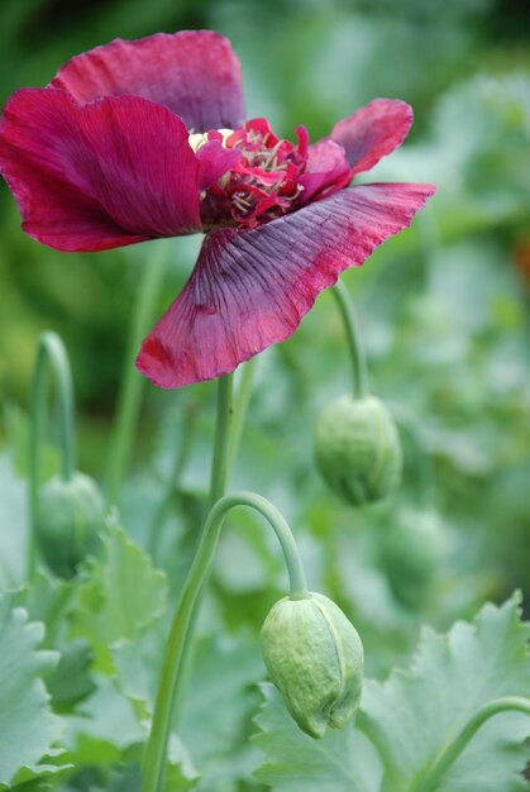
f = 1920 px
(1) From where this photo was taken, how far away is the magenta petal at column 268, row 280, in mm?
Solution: From where the picture was taken, the magenta petal at column 268, row 280 is about 365 mm away.
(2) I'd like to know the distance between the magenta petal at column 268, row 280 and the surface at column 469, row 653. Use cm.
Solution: The surface at column 469, row 653 lies at a distance from the magenta petal at column 268, row 280 of about 10.4 cm.
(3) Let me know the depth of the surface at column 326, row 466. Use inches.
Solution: The surface at column 326, row 466 is at a depth of 17.5 in.
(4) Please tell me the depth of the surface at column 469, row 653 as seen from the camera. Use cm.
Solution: The surface at column 469, row 653 sits 41.8 cm from the camera.
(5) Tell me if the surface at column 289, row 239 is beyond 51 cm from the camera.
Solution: no
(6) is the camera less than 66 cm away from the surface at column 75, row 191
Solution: yes
